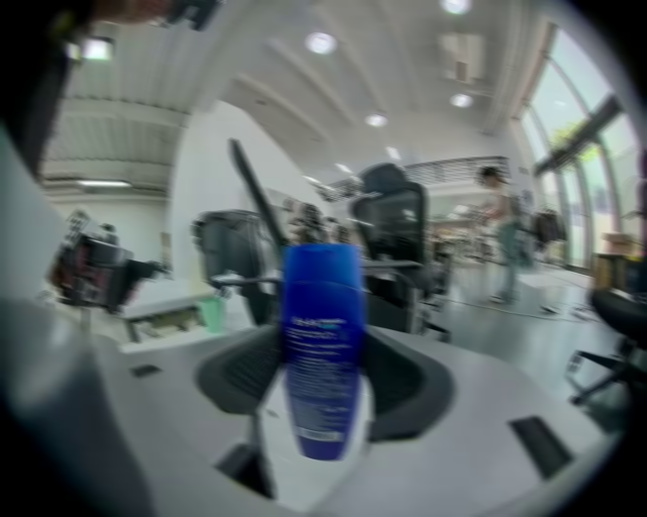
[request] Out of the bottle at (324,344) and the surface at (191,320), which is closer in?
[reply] Closer: the bottle at (324,344)
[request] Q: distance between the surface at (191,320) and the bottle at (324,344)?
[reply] About 0.94 meters.
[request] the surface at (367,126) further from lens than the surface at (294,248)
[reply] yes
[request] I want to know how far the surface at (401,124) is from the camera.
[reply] Depth: 4.06 meters.
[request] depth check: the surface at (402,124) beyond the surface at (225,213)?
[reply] yes
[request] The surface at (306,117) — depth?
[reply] It's about 4.64 meters away.
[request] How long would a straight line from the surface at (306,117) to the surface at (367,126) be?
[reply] That's roughly 2.32 meters.
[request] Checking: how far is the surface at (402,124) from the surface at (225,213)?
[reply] The distance is about 6.24 meters.
